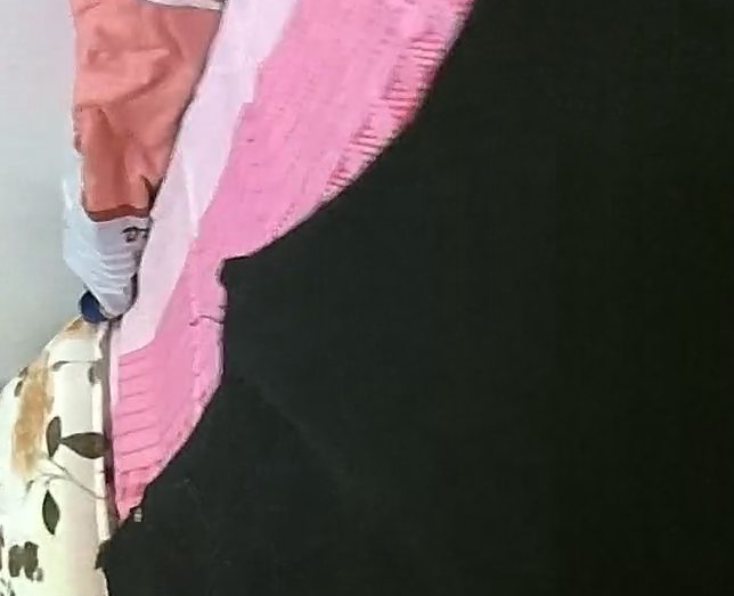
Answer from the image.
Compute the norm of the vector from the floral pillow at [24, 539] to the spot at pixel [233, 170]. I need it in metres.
0.636 m

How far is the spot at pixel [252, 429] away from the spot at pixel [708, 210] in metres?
0.226 m

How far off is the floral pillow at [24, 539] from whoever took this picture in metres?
0.791 m

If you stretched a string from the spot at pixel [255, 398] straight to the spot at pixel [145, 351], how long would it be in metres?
0.411 m

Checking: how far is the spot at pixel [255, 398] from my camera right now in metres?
0.294 m

